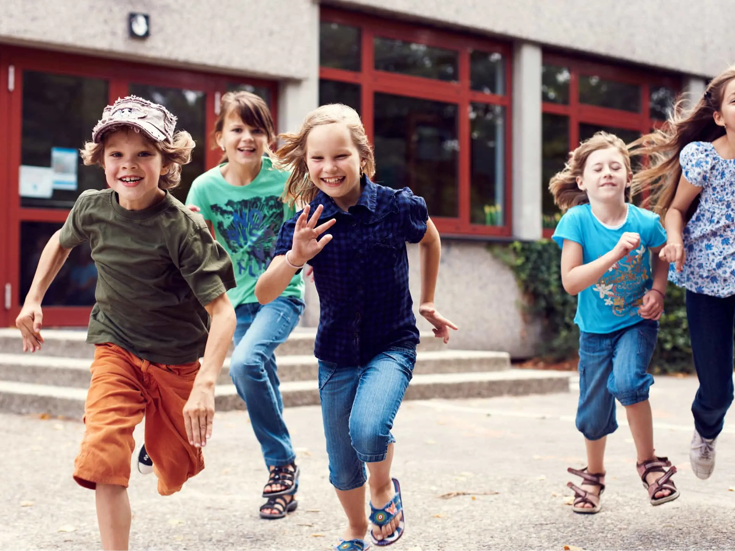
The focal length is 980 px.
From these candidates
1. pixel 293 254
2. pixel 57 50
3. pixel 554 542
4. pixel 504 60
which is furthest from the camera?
pixel 504 60

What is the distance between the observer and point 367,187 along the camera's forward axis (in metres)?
3.59

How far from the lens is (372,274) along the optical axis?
3.53 metres

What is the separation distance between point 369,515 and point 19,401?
15.0 feet

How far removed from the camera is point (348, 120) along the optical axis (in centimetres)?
354

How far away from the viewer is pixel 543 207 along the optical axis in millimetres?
13110

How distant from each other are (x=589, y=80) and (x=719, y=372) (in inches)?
401

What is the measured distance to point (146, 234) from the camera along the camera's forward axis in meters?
3.40

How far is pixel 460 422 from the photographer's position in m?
7.55

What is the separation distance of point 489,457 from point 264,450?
1.95m

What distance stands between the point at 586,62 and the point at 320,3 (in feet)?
15.0

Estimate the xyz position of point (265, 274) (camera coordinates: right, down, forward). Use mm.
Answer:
(-357, -4, 3430)

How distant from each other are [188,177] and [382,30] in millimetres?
2996

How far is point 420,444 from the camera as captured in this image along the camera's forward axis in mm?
6523

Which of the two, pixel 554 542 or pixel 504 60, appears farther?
pixel 504 60

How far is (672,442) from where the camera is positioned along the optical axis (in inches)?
260

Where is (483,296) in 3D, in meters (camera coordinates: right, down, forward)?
(1.44, 0.26, 12.10)

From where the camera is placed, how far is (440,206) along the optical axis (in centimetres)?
1225

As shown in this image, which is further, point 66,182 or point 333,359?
point 66,182

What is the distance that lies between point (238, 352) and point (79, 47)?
5918mm

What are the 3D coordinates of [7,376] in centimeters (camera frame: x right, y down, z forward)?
(-304, 86, 830)

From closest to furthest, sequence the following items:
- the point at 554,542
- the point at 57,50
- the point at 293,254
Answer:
the point at 293,254 → the point at 554,542 → the point at 57,50

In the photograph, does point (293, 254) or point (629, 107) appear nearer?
point (293, 254)
